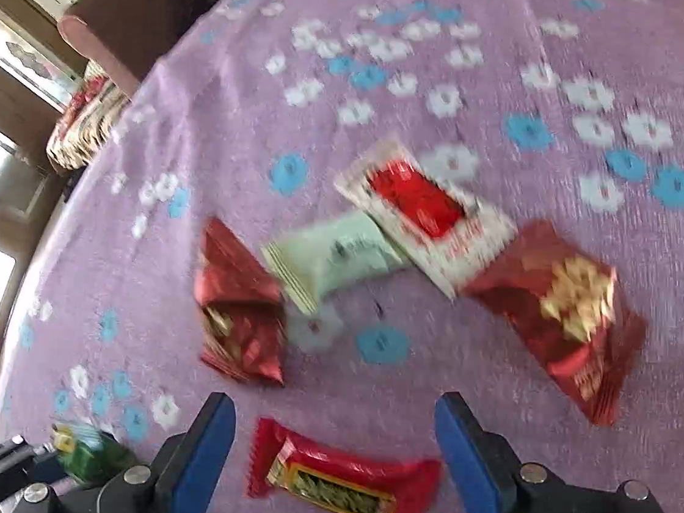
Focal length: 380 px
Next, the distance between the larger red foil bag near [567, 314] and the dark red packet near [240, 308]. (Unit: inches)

approx. 4.4 inches

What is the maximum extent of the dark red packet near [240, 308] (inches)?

approx. 2.4 inches

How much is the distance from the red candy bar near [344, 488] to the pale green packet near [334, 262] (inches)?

approx. 3.2 inches

